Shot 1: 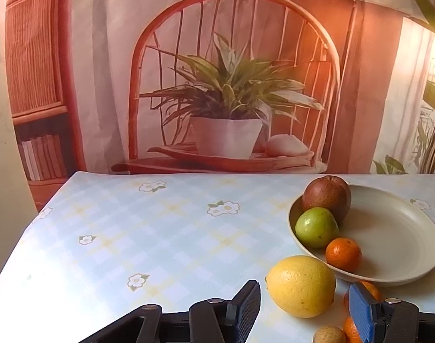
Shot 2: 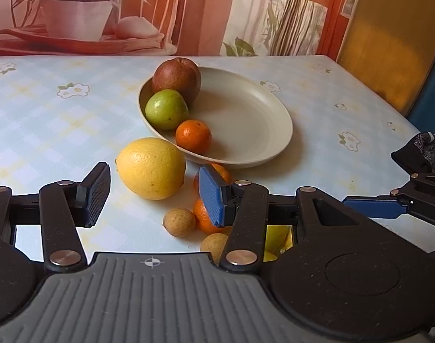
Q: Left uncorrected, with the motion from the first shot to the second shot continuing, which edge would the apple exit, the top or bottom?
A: top
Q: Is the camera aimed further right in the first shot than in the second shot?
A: no
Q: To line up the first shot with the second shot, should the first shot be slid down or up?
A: up
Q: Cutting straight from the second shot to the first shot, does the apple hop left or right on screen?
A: right
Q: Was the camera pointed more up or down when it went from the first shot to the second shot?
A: down
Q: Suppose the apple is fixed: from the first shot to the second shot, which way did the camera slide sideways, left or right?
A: right
